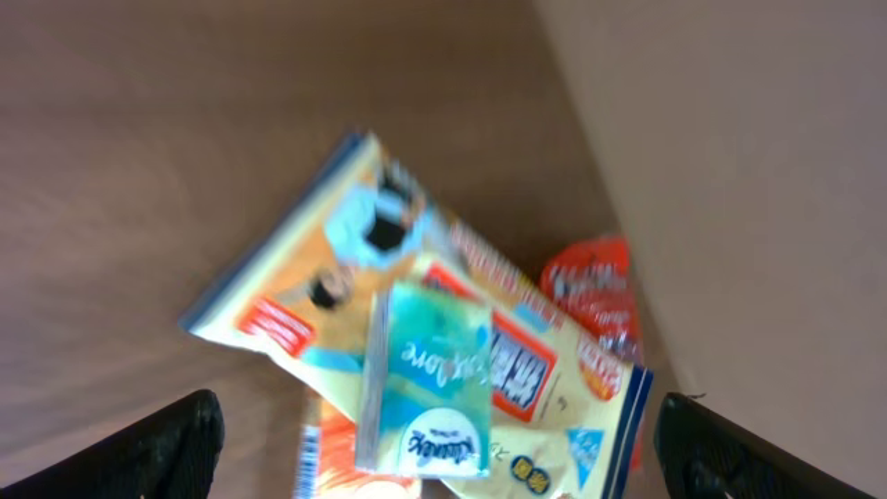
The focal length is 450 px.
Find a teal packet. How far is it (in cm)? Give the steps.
Position in the image: (431, 381)
Endpoints: (365, 377), (491, 383)
Size in the image = sqrt((491 - 365)**2 + (383 - 377)**2) = 126 px
True size ~ 5.4 cm
Distance = focal length * true size / size in the image = 450 * 5.4 / 126 = 19.3 cm
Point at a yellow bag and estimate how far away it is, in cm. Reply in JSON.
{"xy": [319, 264], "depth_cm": 21.1}
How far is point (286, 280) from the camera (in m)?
0.202
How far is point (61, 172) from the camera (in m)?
0.184
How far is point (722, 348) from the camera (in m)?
0.356
